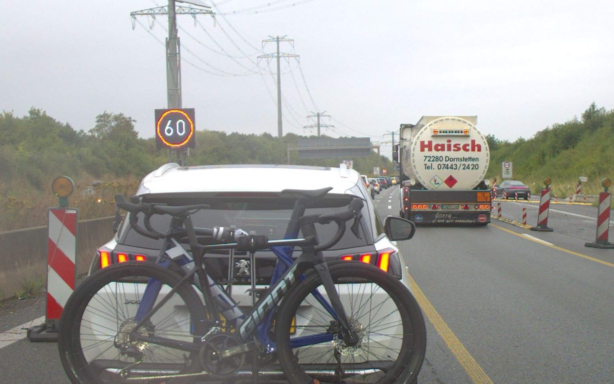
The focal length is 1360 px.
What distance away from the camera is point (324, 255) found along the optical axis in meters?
6.08

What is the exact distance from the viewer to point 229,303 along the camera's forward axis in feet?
20.8

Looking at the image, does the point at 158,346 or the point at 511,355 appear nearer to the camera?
the point at 158,346

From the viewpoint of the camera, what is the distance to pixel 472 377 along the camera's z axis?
33.5 ft

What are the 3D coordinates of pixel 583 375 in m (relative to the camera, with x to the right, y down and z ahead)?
(2.13, 1.40, 10.41)

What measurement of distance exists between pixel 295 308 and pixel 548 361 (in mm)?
5251

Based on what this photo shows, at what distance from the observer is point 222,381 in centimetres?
599

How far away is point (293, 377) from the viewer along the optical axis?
602 cm

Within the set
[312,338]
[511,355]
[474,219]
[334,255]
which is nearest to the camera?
[334,255]

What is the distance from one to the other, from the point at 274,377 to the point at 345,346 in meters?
0.35

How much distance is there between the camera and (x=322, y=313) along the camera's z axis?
665 centimetres

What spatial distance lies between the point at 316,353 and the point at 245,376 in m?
0.38

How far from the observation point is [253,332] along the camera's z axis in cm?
597

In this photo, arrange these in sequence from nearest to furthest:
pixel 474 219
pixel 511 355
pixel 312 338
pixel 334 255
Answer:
pixel 334 255 → pixel 312 338 → pixel 511 355 → pixel 474 219

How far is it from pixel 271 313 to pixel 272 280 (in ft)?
2.40

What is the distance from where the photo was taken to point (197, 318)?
6.63m

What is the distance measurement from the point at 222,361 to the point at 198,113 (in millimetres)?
32638

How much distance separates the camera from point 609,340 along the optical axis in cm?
1255

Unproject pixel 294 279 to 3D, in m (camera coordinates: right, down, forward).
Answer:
(-0.06, 0.40, 6.32)

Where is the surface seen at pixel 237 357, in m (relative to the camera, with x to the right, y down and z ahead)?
(-0.31, 0.73, 6.04)

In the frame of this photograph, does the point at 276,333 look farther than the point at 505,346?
No

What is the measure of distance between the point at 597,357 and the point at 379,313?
5251 mm
